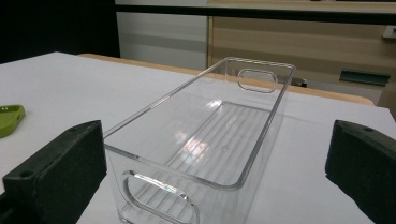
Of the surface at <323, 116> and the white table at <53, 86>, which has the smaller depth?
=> the surface at <323, 116>
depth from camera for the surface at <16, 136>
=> approx. 28.1 cm
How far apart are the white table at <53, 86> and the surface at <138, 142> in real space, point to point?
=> approx. 34.2 cm
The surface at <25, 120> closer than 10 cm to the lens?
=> nope
